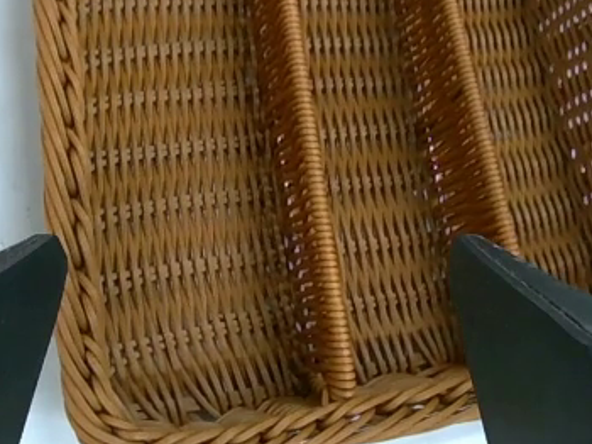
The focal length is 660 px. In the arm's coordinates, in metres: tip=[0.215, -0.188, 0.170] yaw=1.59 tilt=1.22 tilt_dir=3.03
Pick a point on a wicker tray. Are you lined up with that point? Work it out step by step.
Wicker tray: pixel (339, 48)
Spot straight below the gripper: (152, 320)
Offset right in the image ≈ 0.091 m
Offset up in the image ≈ 0.145 m
Image right, in the arm's axes = (cos(yaw), sin(yaw)) = (cos(1.59), sin(1.59)) = (-0.019, 1.000)
Image up, in the arm's axes = (-sin(yaw), cos(yaw)) = (-1.000, -0.019)
Move = offset right × image right + offset up × image up = 0.091 × (-0.019, 1.000) + 0.145 × (-1.000, -0.019) = (-0.147, 0.088) m
Goal = tip + move = (0.215, -0.188) + (-0.147, 0.088) = (0.068, -0.100) m
Length of the move = √((-0.147)² + 0.088²) = 0.171 m
Lined up (within 0.02 m)? 0.171 ≥ 0.02, so no
